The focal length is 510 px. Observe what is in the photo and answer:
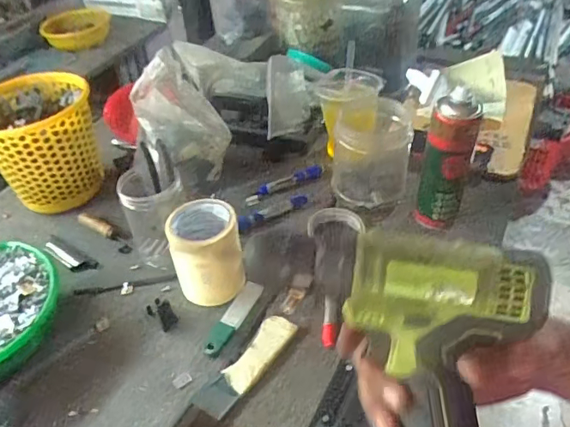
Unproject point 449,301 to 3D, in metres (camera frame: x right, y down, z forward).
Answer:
(0.097, 0.052, 0.309)

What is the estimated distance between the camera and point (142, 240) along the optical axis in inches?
29.50

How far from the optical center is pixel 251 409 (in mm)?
591

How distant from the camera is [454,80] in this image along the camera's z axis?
1.074m

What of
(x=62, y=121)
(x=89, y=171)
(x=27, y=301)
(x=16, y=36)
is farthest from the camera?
(x=16, y=36)

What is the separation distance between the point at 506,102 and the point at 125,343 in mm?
857

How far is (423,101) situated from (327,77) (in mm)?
277

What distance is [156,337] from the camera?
0.676 m

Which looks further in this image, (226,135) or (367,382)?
(226,135)

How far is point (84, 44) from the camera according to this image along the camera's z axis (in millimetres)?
1442

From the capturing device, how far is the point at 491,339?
316 millimetres

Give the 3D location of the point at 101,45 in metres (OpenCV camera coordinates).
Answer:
(-0.516, -0.472, 1.406)

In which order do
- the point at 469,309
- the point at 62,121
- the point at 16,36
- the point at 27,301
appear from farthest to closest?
the point at 16,36
the point at 62,121
the point at 27,301
the point at 469,309

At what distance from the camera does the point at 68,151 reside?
0.772m

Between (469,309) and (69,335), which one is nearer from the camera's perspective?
(469,309)

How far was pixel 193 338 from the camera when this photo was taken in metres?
0.674

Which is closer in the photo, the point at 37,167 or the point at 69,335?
the point at 69,335

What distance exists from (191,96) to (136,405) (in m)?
0.456

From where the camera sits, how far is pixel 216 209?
69.1 centimetres

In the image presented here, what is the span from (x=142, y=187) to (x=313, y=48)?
0.641 meters

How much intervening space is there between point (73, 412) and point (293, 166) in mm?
583

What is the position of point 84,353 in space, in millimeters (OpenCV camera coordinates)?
(-264, 185, 656)

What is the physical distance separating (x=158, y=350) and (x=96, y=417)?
11.2cm
